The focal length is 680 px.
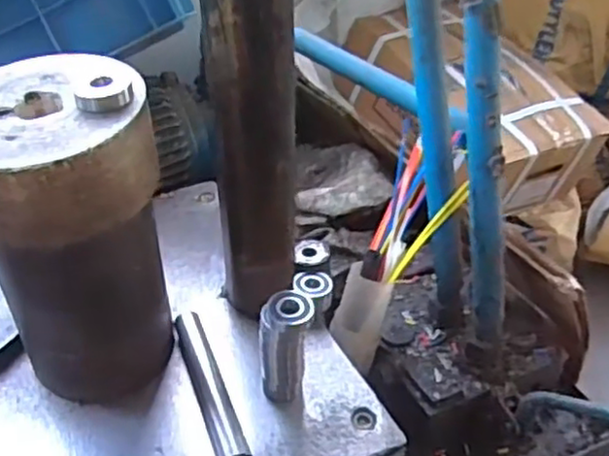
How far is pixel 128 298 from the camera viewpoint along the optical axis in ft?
1.669

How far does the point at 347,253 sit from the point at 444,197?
0.174 metres

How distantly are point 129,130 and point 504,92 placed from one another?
801 millimetres

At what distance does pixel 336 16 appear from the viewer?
1.195m

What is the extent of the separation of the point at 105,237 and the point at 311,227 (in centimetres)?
40.9

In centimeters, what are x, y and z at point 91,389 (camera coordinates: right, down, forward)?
(-17.7, 13.4, 54.2)

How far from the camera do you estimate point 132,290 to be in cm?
51.0

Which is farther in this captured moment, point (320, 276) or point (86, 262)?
point (320, 276)

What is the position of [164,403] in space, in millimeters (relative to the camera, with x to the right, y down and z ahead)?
(-118, 147, 557)

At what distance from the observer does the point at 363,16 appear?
115.2 cm

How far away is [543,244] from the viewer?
1.133 m

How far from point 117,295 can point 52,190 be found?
0.125 metres

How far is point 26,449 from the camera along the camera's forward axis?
51.9 centimetres

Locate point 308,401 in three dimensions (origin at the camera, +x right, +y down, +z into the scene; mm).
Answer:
(0, 143, 570)

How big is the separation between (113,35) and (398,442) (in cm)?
50.2

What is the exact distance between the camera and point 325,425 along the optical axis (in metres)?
0.552

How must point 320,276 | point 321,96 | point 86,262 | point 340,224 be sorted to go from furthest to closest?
1. point 321,96
2. point 340,224
3. point 320,276
4. point 86,262

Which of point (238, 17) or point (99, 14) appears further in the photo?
point (99, 14)

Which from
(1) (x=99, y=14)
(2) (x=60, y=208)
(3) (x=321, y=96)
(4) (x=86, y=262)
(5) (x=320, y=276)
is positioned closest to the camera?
(2) (x=60, y=208)

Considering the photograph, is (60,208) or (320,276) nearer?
(60,208)

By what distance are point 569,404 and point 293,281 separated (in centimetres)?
24.0

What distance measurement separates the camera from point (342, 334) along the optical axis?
686 millimetres

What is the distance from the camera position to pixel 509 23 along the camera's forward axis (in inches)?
51.84
